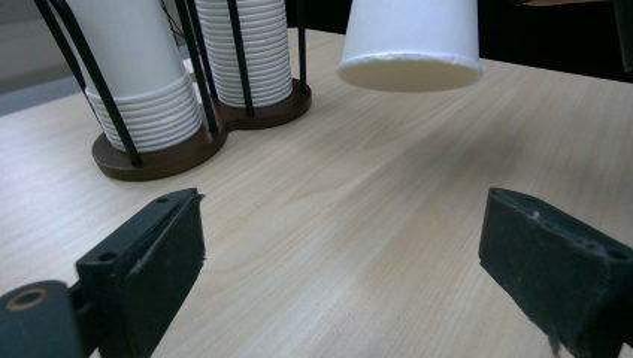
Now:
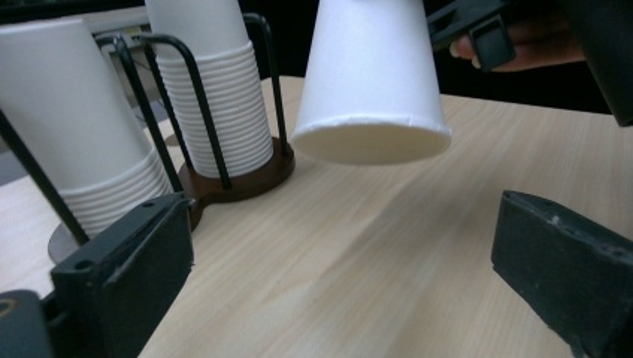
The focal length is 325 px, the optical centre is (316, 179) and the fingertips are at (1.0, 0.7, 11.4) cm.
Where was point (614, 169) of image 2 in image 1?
[603, 123]
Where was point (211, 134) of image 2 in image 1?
[241, 64]
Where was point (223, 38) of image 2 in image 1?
out of view
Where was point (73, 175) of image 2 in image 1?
[122, 84]
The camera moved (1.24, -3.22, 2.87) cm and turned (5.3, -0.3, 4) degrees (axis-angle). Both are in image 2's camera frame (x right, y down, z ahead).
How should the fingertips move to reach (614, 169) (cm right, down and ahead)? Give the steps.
Match in image 1: (603, 123)
Lens distortion: small
Corrected for the turn = (603, 123) rotated by (-5.3, 0.3, -4) degrees = (598, 134)
Disparity in y = 134 - 169 = -35 px
Pixels from centre = 134 - 179 = -45 px
Depth = (focal length * move down - pixels from centre * move ahead) / disparity = (325 * (-3.22) - (-45) * 2.87) / (-35) = (-1046.5 - (-129.15)) / (-35) = -917.35 / (-35) = 26.2 cm
Right of the camera: about 24.3 cm
Down from the camera: about -0.8 cm
From the fingertips = (right, down, depth) - fingertips = (24.3, -0.8, 26.2) - (1.0, 0.7, 11.4) = (23.3, -1.5, 14.8) cm
Between the fingers? no
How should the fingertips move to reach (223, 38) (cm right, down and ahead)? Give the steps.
Match in image 1: out of view, so can't triangulate
Depth: about 22.9 cm
Right of the camera = (x - centre x) * depth / focal length = (223 - 316) * 22.9 / 325 = -6.6 cm
Down from the camera = (y - centre y) * depth / focal length = (38 - 179) * 22.9 / 325 = -9.9 cm
From the fingertips = (right, down, depth) - fingertips = (-6.6, -9.9, 22.9) - (1.0, 0.7, 11.4) = (-7.6, -10.6, 11.5) cm
Between the fingers? no
